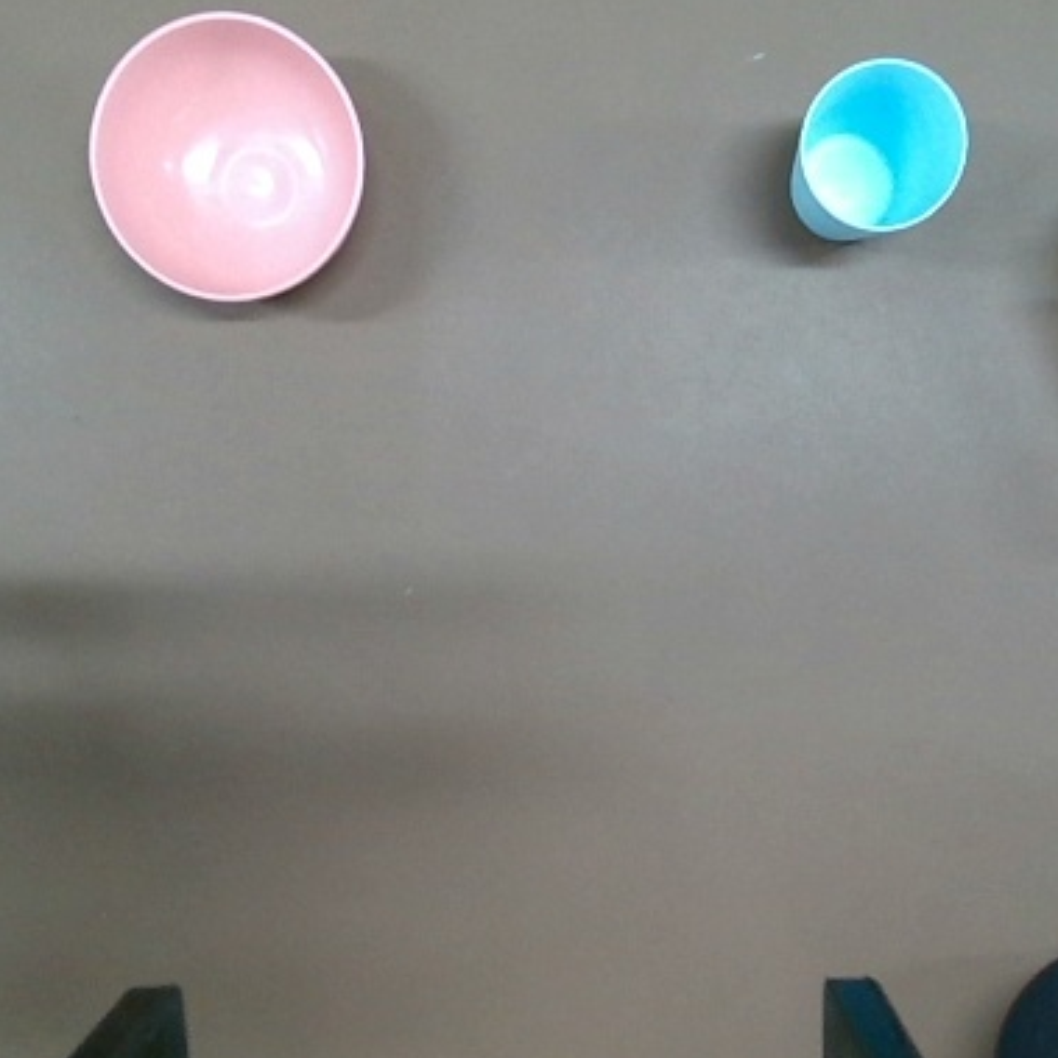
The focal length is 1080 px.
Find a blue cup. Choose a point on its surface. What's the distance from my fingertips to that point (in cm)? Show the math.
Where the fingertips would meet: at (510, 995), depth ≈ 16.4 cm
Blue cup: at (883, 138), depth ≈ 55.1 cm
Forward = object depth - fingertip depth = 55.1 - 16.4 = 38.7 cm
Right of the fingertips ≈ 16.5 cm
Down from the fingertips ≈ -29.8 cm
Straight-line distance = √(forward² + right² + down²) = √(38.7² + 16.5² + (-29.8)²) = 51.6 cm
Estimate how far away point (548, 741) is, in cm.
61.8
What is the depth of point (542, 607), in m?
0.61
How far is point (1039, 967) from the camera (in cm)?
63.5
